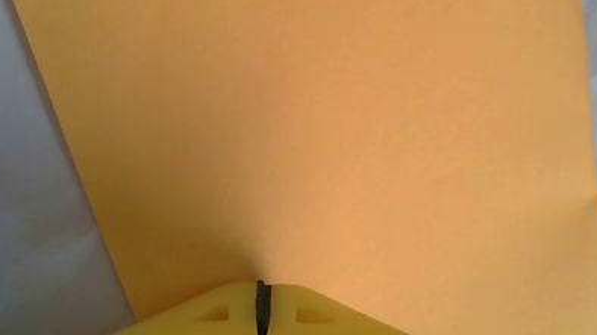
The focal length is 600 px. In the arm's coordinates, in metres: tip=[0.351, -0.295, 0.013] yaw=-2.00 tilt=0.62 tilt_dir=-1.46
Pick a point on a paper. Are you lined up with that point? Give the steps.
Paper: pixel (299, 5)
Spot straight below the gripper: (256, 312)
Gap right in the image ~ 0.006 m
Gap up in the image ~ 0.049 m
Image right, in the arm's axes = (cos(yaw), sin(yaw)) = (cos(-2.00), sin(-2.00)) = (-0.416, -0.909)
Image up, in the arm's axes = (-sin(yaw), cos(yaw)) = (0.909, -0.416)
Move = gap right * image right + gap up * image up = 0.006 * (-0.416, -0.909) + 0.049 * (0.909, -0.416) = (0.042, -0.026) m
New position = tip + move = (0.351, -0.295) + (0.042, -0.026) = (0.393, -0.321) m
Length of the move = sqrt(0.042**2 + (-0.026)**2) = 0.049 m
Lined up (within 0.02 m)? 0.049 >= 0.02, so no
